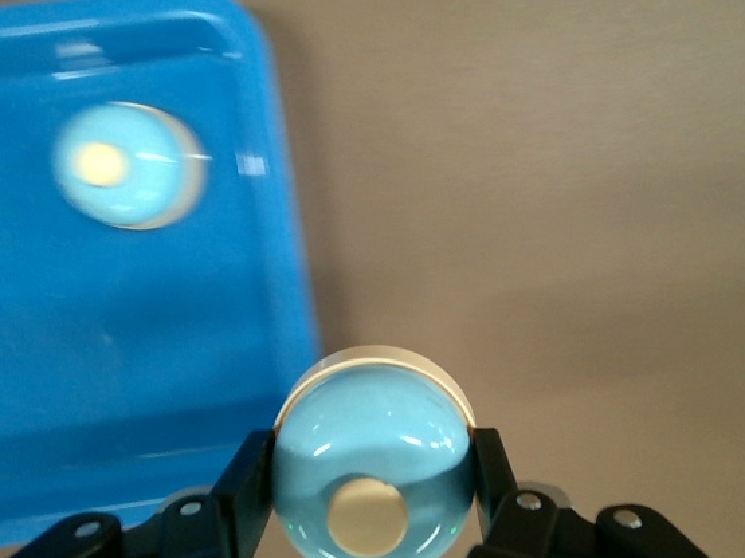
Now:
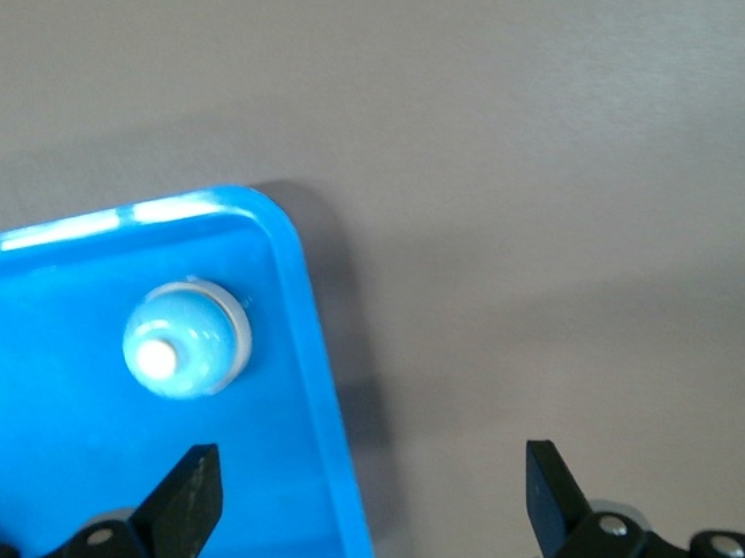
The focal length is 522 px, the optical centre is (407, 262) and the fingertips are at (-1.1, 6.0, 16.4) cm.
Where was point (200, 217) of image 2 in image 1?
[164, 22]
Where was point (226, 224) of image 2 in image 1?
[190, 36]
